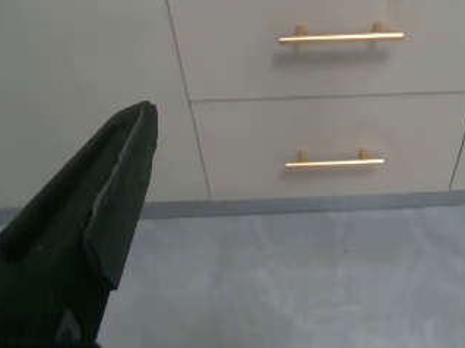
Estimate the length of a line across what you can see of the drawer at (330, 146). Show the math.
Real span ≈ 40.4 cm
Endpoints: (202, 151), (461, 142)
Apparent span = √((461 - 202)² + (151 - 142)²) = 259 px
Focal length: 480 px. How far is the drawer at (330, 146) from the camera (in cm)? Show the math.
Distance = focal length × real span / apparent span = 480 × 40.4 / 259 = 74.9 cm
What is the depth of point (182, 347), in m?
0.706
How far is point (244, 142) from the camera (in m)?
0.731
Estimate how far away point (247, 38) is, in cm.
60.1
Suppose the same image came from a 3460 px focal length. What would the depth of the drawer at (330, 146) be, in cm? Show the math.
Distance = focal length × real span / apparent span = 3460 × 40.4 / 259 = 539.7 cm
